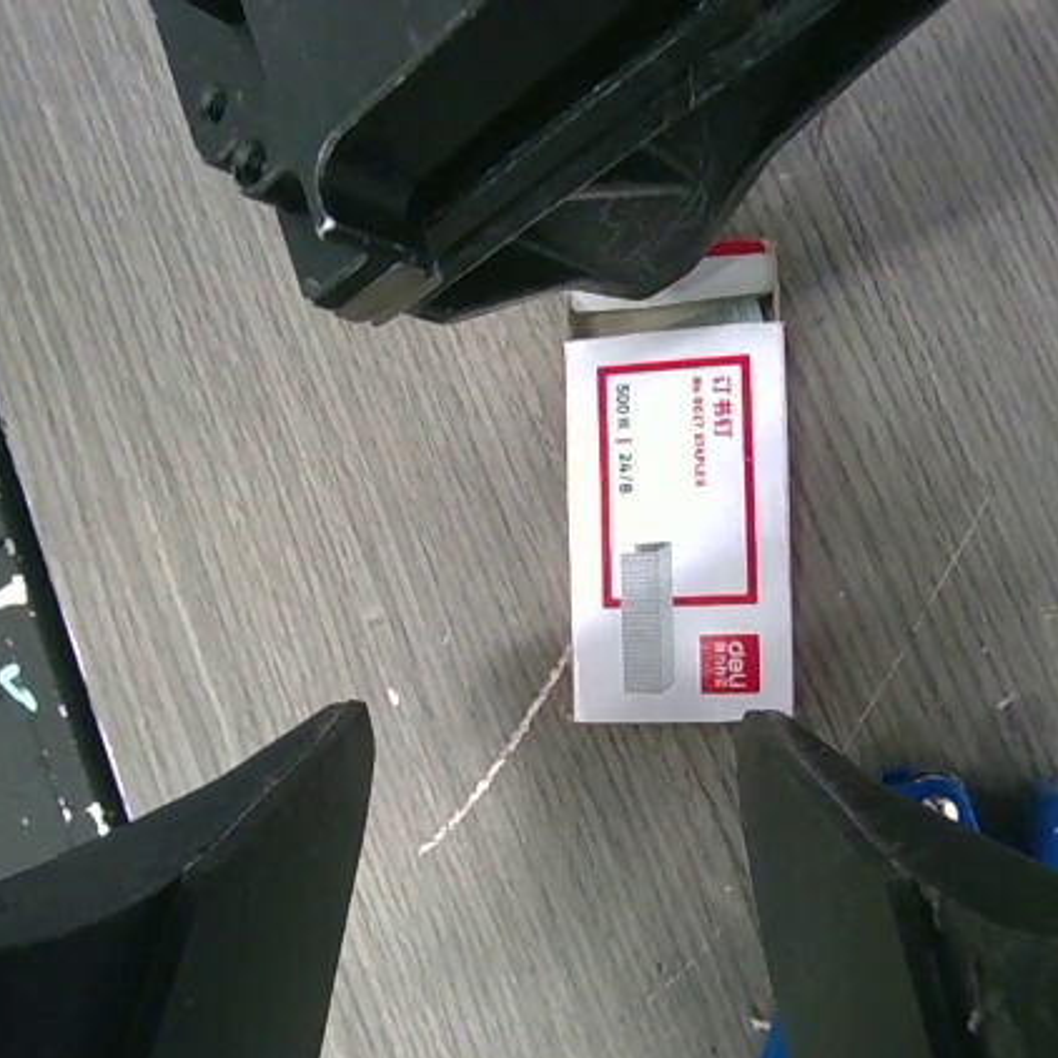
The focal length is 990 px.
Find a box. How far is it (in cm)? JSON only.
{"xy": [675, 374], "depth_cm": 17.1}
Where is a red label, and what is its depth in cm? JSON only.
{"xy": [733, 663], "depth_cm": 16.9}
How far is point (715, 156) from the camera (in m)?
0.13
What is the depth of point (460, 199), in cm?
9.3
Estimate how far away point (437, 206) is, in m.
0.09
